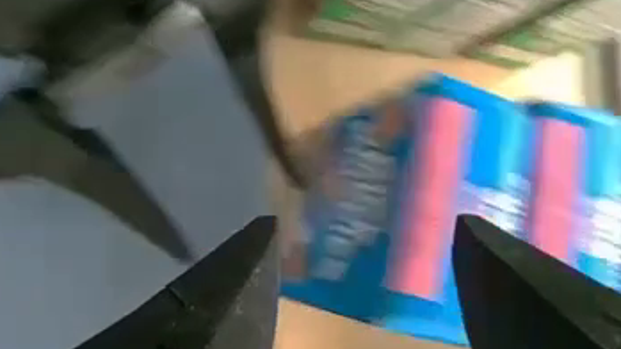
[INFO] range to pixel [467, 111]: 16.6 centimetres
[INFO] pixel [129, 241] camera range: 38.4 centimetres
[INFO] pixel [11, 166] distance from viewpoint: 20.5 centimetres
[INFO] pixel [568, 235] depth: 17.5 centimetres
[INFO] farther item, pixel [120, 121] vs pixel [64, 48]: Pixel [120, 121]
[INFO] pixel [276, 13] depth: 28.2 centimetres
